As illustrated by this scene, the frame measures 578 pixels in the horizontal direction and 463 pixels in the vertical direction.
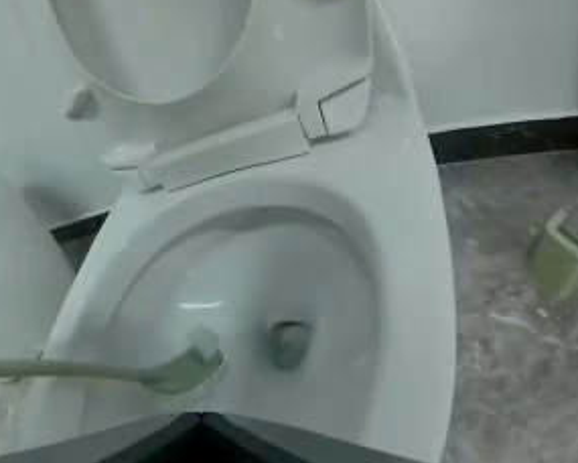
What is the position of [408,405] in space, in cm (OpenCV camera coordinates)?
(6.3, 8.3, 14.2)

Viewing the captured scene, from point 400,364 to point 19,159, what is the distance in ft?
4.129

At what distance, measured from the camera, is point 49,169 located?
871mm

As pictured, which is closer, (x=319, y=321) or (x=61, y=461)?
(x=61, y=461)

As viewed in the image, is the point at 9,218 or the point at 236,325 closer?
the point at 236,325

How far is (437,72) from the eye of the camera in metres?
0.630

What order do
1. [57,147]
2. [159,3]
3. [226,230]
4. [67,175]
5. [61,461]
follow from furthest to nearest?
[67,175] → [57,147] → [226,230] → [159,3] → [61,461]

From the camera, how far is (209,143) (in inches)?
11.97

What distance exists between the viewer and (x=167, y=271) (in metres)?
0.372

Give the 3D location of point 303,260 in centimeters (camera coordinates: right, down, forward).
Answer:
(1.9, 3.7, 40.0)

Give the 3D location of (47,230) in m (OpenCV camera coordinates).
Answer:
(-0.810, -0.016, 0.835)

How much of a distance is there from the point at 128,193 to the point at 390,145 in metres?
0.331

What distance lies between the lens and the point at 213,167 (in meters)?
0.318

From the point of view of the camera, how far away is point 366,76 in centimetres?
25.6

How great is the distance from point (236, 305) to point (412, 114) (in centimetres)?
32.4

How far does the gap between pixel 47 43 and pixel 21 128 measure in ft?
2.537

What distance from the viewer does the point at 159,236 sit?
0.338 m

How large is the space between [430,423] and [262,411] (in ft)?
0.932

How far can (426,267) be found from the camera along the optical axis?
189mm

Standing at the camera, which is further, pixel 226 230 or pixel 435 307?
pixel 226 230

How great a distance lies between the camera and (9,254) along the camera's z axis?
66.8 cm

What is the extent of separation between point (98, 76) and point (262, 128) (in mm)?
193

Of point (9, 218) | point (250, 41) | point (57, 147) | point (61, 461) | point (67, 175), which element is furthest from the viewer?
point (67, 175)
